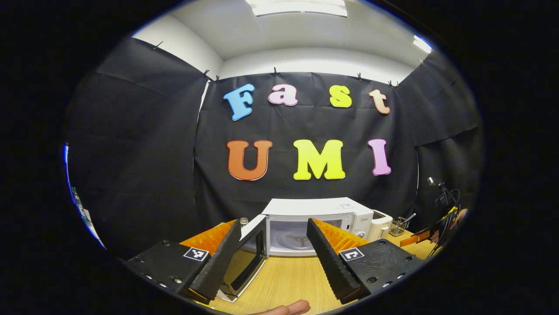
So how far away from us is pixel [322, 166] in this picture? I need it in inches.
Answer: Approximately 34.6 in.
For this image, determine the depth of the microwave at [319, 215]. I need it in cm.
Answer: Approximately 40.5 cm.
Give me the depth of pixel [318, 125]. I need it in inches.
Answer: Approximately 36.2 in.
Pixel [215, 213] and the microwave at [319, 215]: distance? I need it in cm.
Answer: Approximately 76.8 cm.
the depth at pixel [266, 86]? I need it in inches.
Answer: Approximately 39.4 in.
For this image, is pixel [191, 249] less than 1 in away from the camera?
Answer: No.
